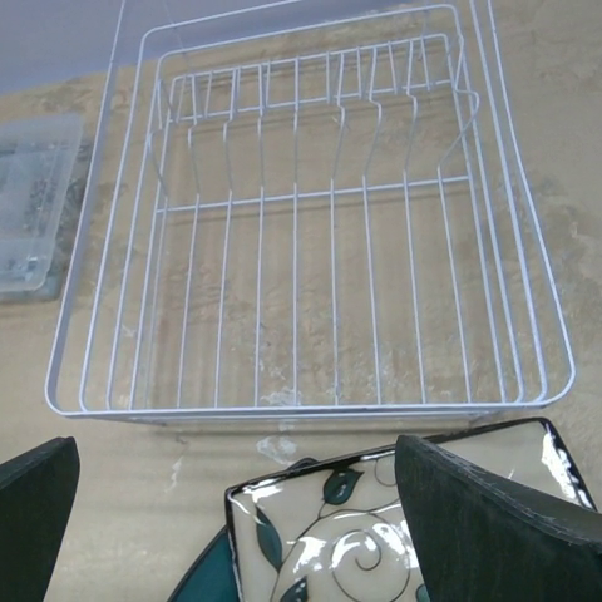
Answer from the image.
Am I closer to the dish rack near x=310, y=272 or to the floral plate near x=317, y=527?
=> The floral plate.
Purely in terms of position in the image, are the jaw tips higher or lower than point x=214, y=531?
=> Higher.
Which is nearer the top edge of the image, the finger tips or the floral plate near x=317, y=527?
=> The finger tips.
